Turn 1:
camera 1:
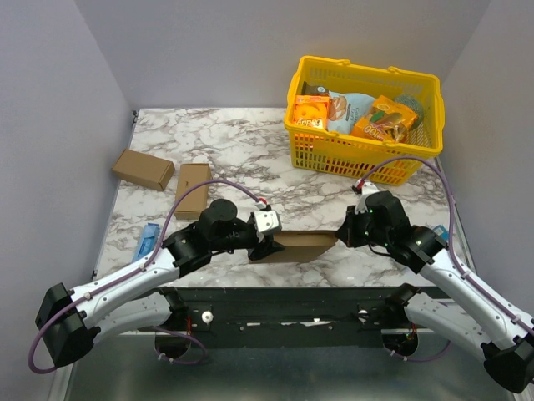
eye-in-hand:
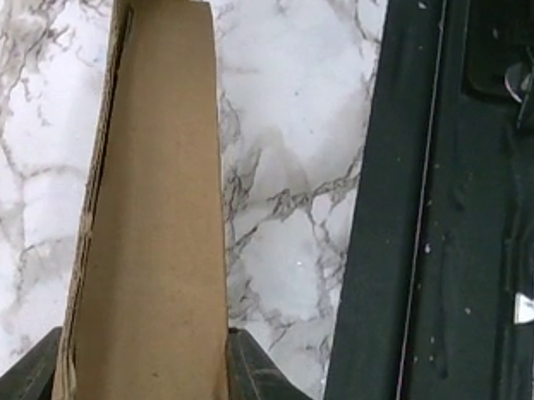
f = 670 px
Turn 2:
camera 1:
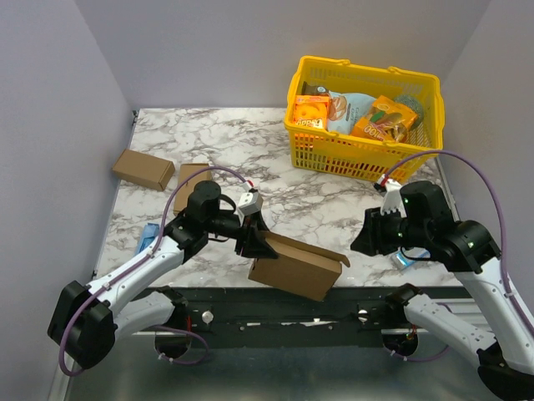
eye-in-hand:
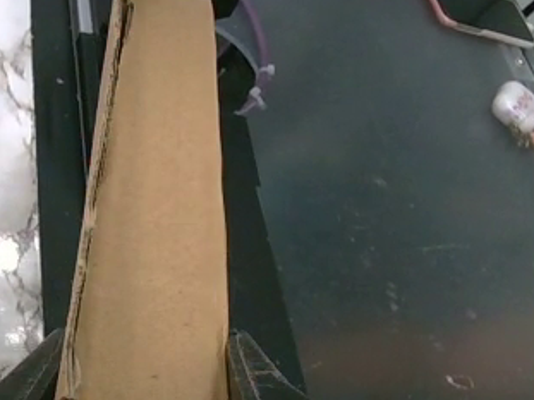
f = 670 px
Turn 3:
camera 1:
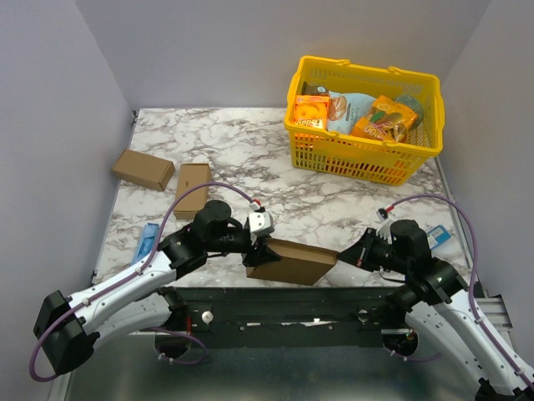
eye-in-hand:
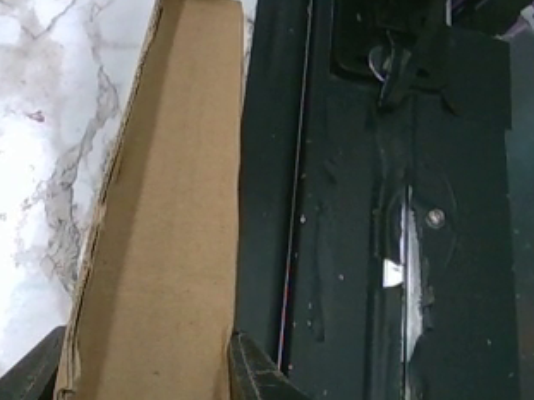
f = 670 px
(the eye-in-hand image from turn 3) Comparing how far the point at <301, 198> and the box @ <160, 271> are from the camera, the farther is the point at <301, 198>.
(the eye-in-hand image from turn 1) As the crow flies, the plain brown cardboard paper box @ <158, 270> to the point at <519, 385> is 24.8cm.
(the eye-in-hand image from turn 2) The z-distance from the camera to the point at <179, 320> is 13.3cm.
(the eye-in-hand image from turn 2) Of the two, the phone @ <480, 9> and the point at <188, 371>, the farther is the phone @ <480, 9>.
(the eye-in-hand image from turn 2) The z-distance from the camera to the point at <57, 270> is 37.4cm.
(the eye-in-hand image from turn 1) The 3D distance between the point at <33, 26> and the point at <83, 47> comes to 3.3cm.
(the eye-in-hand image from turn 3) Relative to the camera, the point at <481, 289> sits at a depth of 37.3cm.
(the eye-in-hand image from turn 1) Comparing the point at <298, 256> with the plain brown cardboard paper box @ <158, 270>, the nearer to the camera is the plain brown cardboard paper box @ <158, 270>.
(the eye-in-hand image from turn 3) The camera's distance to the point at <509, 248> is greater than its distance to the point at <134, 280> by 25.1cm.
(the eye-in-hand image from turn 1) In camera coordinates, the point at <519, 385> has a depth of 33.2cm.
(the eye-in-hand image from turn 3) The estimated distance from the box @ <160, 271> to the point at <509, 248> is 29.3cm.
